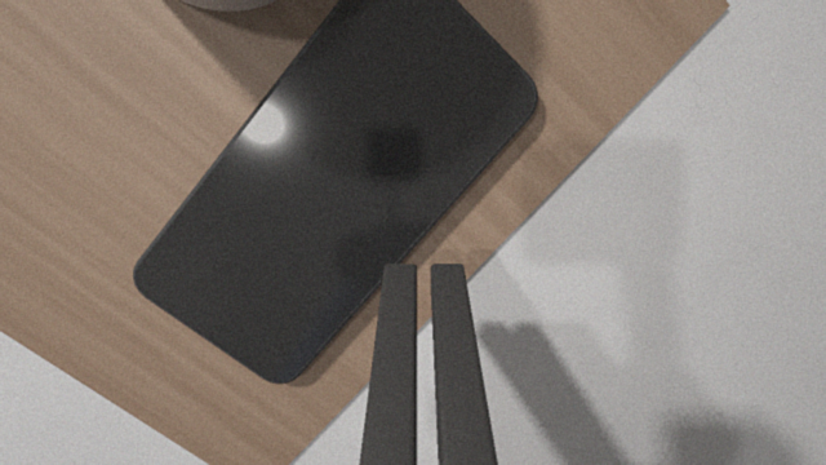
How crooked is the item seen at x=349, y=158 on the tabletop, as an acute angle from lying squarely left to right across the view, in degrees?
about 49 deg
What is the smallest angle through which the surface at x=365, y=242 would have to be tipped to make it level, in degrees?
about 0 deg
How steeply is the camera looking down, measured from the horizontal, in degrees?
about 78 deg
